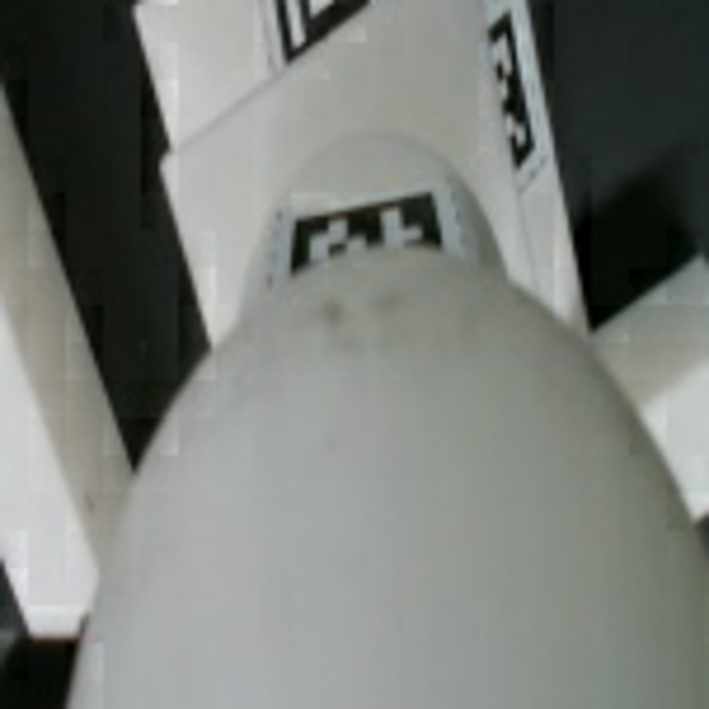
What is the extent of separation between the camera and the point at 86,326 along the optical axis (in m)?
0.196

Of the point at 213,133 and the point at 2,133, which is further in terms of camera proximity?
the point at 2,133

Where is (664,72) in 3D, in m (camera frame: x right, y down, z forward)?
(0.077, -0.039, 0.185)

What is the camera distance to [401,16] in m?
0.121

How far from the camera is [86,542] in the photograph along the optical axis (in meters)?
0.177

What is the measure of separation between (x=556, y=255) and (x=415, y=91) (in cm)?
7.1

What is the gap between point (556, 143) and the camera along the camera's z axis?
18.8 cm

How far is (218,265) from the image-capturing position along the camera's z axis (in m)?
0.129

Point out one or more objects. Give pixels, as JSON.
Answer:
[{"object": "bulb", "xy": [368, 556]}]

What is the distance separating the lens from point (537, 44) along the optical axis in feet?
0.600

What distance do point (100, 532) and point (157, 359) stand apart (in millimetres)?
30

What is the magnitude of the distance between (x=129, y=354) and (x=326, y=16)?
0.077 metres

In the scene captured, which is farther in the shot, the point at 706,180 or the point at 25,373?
the point at 706,180

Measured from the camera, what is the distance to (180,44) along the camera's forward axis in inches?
6.78

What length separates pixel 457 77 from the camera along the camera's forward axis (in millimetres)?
122

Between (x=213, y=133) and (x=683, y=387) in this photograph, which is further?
(x=683, y=387)

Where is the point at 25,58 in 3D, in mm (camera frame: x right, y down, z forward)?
(-82, -41, 182)
